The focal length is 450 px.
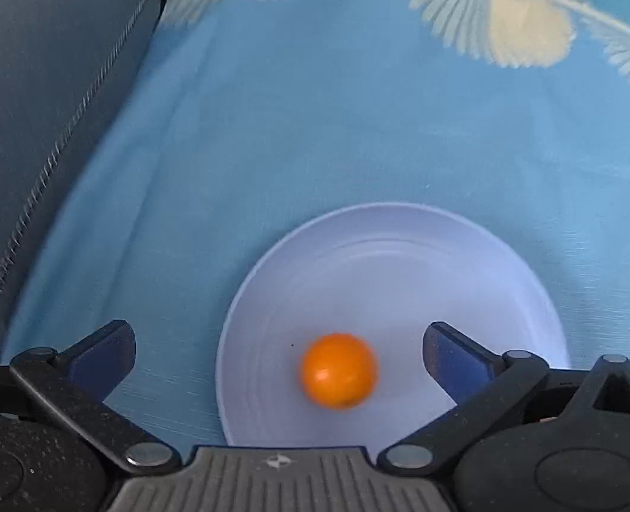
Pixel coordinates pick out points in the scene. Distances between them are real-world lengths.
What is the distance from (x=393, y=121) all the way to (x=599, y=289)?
196mm

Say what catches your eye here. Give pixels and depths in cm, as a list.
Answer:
- pale blue plate [486,250]: 25.1 cm
- orange [340,370]: 20.5 cm

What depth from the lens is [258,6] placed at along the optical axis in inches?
13.60

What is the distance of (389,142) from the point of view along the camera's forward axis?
302mm

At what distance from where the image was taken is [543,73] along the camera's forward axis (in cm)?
35.7

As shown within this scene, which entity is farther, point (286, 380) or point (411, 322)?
point (411, 322)

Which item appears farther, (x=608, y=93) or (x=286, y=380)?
(x=608, y=93)

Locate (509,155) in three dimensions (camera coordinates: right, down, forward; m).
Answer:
(0.150, -0.074, 0.311)

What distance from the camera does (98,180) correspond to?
0.26 meters

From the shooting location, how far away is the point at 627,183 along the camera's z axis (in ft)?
1.03

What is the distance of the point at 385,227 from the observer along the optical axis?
0.833ft

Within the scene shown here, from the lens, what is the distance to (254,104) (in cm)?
30.4

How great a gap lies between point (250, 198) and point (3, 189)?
0.15 m

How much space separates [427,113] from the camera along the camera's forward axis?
1.043 feet

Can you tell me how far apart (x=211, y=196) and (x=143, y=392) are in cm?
12.6

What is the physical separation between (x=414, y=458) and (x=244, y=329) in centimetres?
16.2

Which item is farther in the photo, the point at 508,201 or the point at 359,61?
the point at 359,61

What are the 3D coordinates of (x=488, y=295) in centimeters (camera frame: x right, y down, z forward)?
(10.3, 2.5, 25.0)
